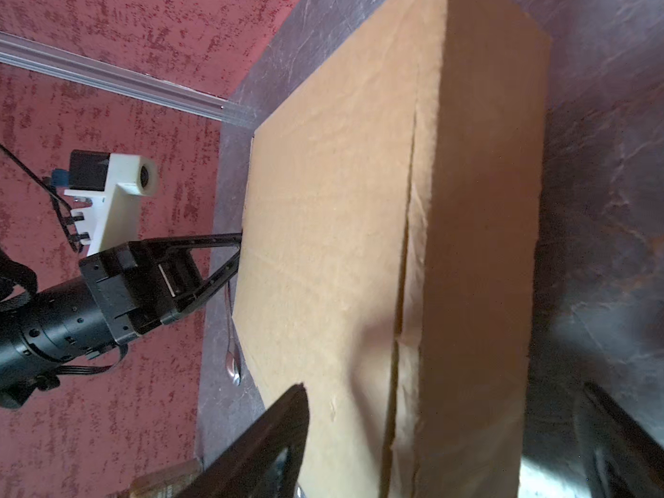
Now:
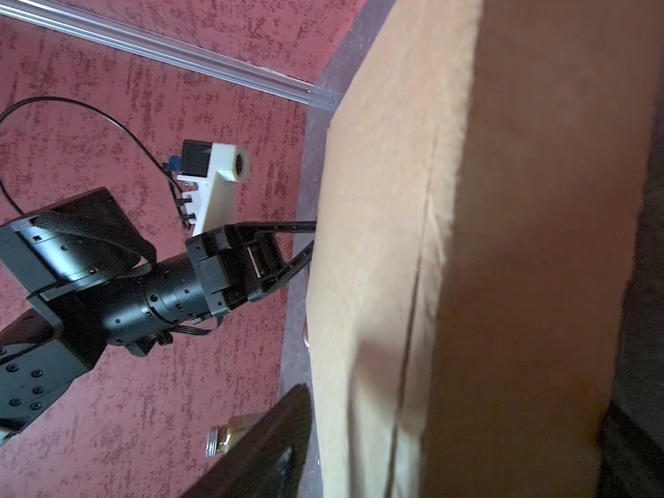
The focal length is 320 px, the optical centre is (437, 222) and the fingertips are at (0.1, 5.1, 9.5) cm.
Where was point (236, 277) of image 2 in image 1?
[145, 297]
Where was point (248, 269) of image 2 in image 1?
[159, 288]
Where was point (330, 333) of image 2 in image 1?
[290, 327]
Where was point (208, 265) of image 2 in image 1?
[109, 287]
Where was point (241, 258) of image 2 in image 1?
[150, 277]
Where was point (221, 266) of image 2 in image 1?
[126, 287]
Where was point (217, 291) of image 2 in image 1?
[121, 314]
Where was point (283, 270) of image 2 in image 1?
[202, 287]
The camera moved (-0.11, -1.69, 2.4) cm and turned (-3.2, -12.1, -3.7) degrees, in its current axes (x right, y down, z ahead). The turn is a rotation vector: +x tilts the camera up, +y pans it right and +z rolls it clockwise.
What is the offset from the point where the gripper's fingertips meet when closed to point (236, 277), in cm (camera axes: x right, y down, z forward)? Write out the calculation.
Match in image 1: (145, 297)
Lens distortion: small
Corrected for the turn = (145, 297) rotated by (3.2, 12.1, 3.7) degrees = (249, 255)
Disparity in y = 255 - 277 = -22 px
Pixels from centre = 255 - 222 = 33 px
Depth = (focal length * move down - pixels from centre * move ahead) / disparity = (320 * (-1.69) - 33 * 2.4) / (-22) = (-540.8 - 79.2) / (-22) = -620 / (-22) = 28.2 cm
Right of the camera ~ -17.8 cm
Down from the camera ~ 4.5 cm
From the fingertips = (right, down, depth) - fingertips = (-17.8, 4.5, 28.2) - (0.1, 5.1, 9.5) = (-17.9, -0.6, 18.7) cm
Between the fingers? no
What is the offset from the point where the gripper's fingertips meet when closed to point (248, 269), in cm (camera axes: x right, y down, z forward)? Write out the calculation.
Match in image 1: (159, 288)
Lens distortion: small
Corrected for the turn = (159, 288) rotated by (3.2, 12.1, 3.7) degrees = (260, 248)
Disparity in y = 248 - 269 = -21 px
Pixels from centre = 248 - 222 = 26 px
Depth = (focal length * move down - pixels from centre * move ahead) / disparity = (320 * (-1.69) - 26 * 2.4) / (-21) = (-540.8 - 62.4) / (-21) = -603.2 / (-21) = 28.7 cm
Right of the camera ~ -17.1 cm
Down from the camera ~ 3.9 cm
From the fingertips = (right, down, depth) - fingertips = (-17.1, 3.9, 28.7) - (0.1, 5.1, 9.5) = (-17.2, -1.2, 19.2) cm
Between the fingers? no
